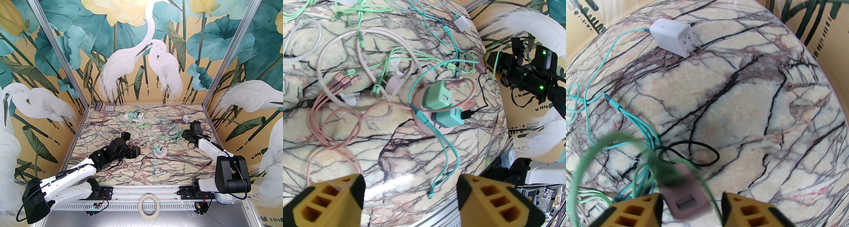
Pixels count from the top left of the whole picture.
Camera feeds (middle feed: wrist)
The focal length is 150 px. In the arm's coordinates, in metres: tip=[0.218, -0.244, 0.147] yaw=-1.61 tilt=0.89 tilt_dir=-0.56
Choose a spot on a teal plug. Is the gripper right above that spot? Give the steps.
Teal plug: pixel (447, 118)
Where the gripper would land: (357, 160)
Offset right in the picture ~ 0.126 m
Offset up in the picture ~ 0.066 m
Picture right, in the arm's axes = (cos(yaw), sin(yaw)) = (cos(-1.61), sin(-1.61)) = (-0.039, -0.999)
Picture up, in the arm's axes = (-sin(yaw), cos(yaw)) = (0.999, -0.039)
Move = offset right * picture right + offset up * picture up = 0.126 * (-0.039, -0.999) + 0.066 * (0.999, -0.039) = (0.061, -0.128) m
Goal = tip + move = (0.218, -0.244) + (0.061, -0.128) = (0.279, -0.372) m
Distance to move = sqrt(0.061**2 + (-0.128)**2) = 0.142 m
Lined up (within 0.02 m)? 0.142 >= 0.02, so no
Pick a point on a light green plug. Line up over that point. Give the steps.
Light green plug: pixel (437, 97)
Where the gripper would land: (357, 160)
Offset right in the picture ~ 0.099 m
Offset up in the picture ~ 0.096 m
Picture right, in the arm's axes = (cos(yaw), sin(yaw)) = (cos(-1.61), sin(-1.61)) = (-0.039, -0.999)
Picture up, in the arm's axes = (-sin(yaw), cos(yaw)) = (0.999, -0.039)
Move = offset right * picture right + offset up * picture up = 0.099 * (-0.039, -0.999) + 0.096 * (0.999, -0.039) = (0.092, -0.103) m
Goal = tip + move = (0.218, -0.244) + (0.092, -0.103) = (0.310, -0.347) m
Distance to move = sqrt(0.092**2 + (-0.103)**2) = 0.138 m
Lined up to begin with (within 0.02 m)? 0.138 >= 0.02, so no
